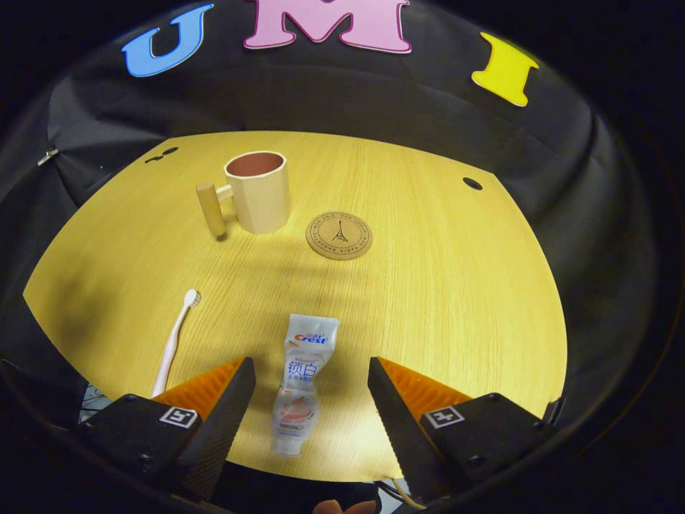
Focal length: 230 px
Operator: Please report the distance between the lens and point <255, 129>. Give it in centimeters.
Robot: 55 centimeters, roughly.
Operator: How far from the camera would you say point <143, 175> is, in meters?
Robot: Estimated at 0.41 meters.
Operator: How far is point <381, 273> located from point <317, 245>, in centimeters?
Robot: I get 9 centimeters.
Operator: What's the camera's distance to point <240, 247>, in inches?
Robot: Roughly 11 inches.
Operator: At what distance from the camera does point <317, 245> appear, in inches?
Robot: I'd say 12 inches.
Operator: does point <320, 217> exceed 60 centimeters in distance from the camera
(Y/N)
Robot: N
